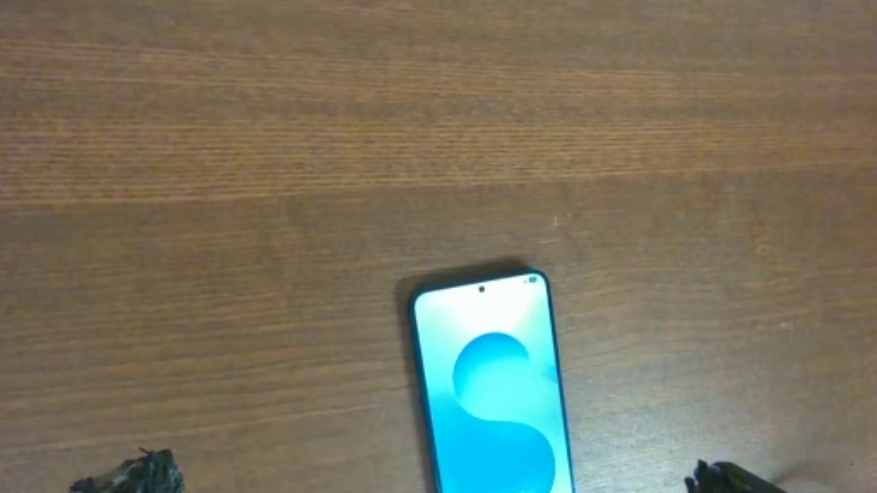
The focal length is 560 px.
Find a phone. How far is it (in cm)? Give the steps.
Position in the image: (483, 320)
Endpoints: (430, 439), (564, 419)
Size in pixels = √((564 − 430)² + (439 − 419)²) = 135 px
Real size ≈ 7.4 cm
Distance from the camera = focal length × real size ÷ size in pixels = 560 × 7.4 ÷ 135 = 30.7 cm
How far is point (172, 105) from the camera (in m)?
0.24
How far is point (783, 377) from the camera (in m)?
0.36
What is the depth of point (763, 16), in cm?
34.7
